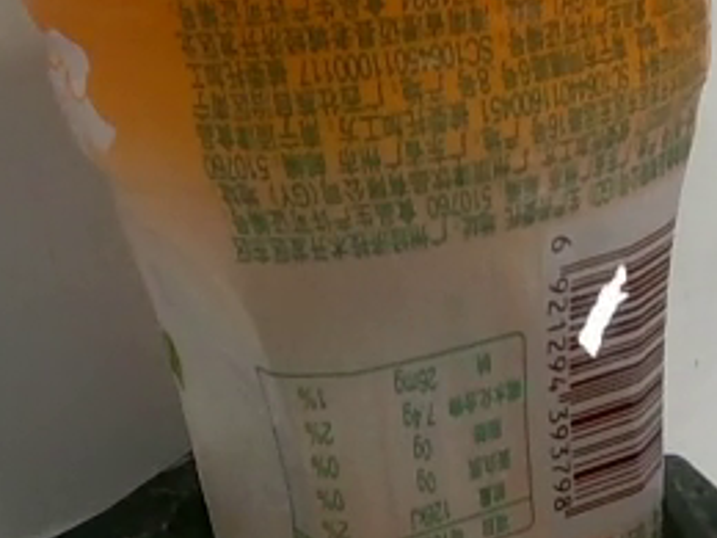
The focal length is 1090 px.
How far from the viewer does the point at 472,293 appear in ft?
0.291

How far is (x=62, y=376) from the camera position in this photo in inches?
5.44

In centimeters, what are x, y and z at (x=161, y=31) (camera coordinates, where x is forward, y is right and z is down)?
(8.2, -1.4, -1.7)

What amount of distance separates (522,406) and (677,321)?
0.103m

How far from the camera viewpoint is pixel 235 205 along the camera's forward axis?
0.283 ft

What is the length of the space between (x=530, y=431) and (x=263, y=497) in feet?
0.083

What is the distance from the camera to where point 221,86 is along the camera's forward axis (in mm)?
83

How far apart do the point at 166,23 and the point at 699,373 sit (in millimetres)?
141

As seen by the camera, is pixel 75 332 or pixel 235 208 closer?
pixel 235 208

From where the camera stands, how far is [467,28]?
0.080m

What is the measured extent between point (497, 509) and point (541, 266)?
2.4 cm

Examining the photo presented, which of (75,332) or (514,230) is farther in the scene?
(75,332)

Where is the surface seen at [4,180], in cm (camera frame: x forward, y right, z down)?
(12.8, -3.9, -1.0)

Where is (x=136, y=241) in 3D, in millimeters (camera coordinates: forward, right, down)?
(96, -19, -2)

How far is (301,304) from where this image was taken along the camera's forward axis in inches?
3.47

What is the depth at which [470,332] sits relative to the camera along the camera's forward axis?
90 mm

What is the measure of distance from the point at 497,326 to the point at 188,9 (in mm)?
34

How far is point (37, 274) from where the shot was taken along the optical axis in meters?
0.133

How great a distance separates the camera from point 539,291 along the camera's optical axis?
90 millimetres

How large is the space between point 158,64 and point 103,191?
0.174 ft

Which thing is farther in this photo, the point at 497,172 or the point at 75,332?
the point at 75,332
